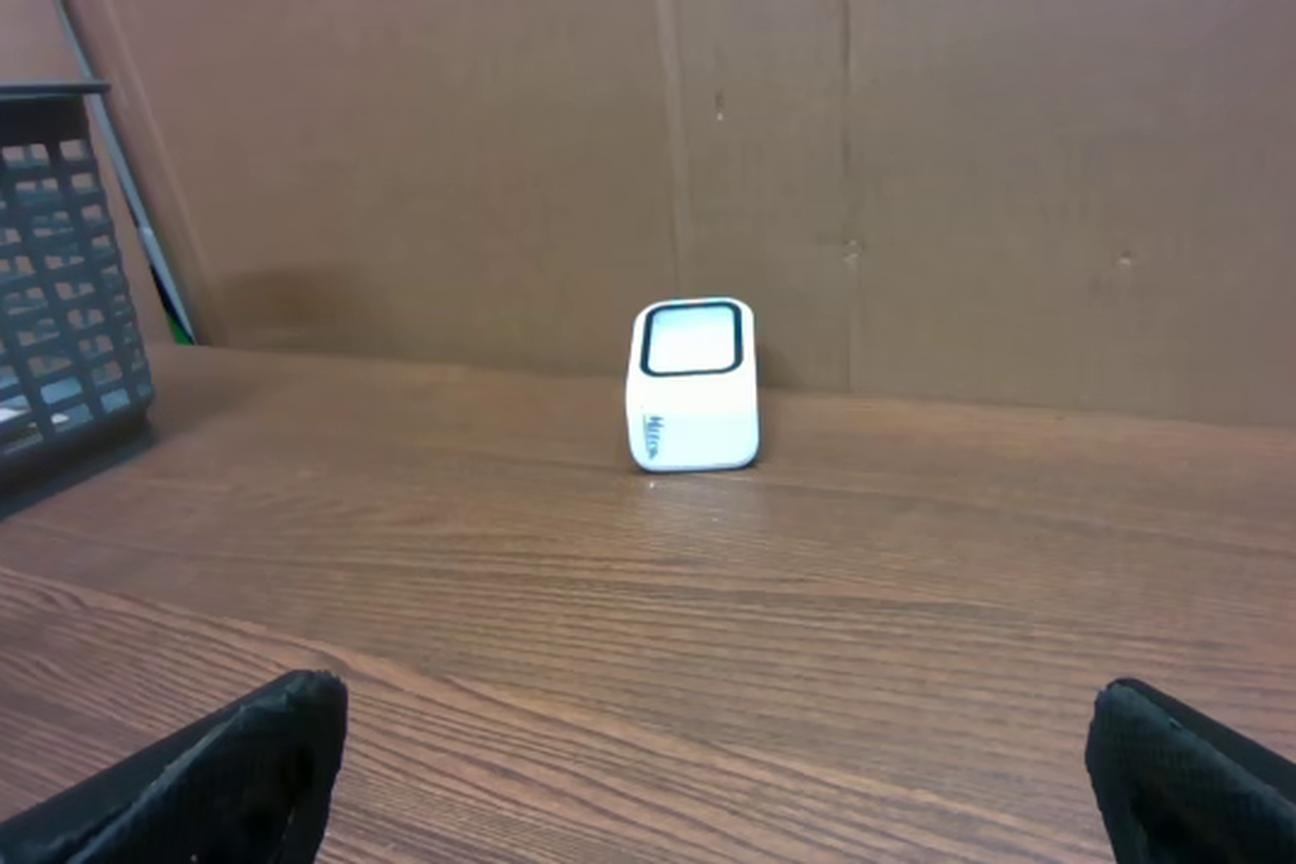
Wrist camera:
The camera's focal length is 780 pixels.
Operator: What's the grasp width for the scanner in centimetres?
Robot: 9.2
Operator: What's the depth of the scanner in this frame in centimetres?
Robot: 52.6
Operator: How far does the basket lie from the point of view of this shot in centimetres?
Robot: 54.9
